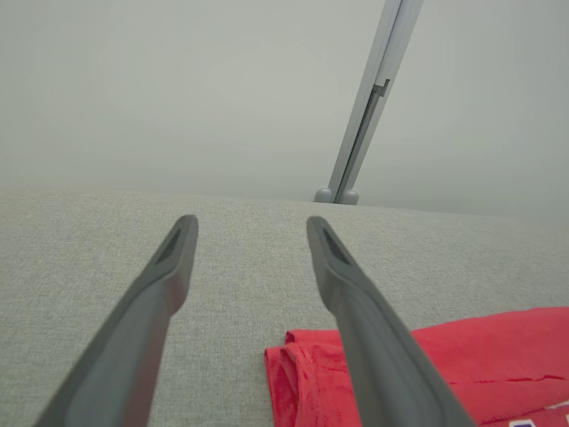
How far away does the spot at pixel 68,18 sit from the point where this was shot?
46 cm

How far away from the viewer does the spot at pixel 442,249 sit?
36 cm

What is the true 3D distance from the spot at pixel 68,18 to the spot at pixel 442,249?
69 cm

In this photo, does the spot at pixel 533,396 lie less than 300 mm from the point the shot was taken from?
yes

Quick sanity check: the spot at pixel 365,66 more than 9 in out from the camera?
yes

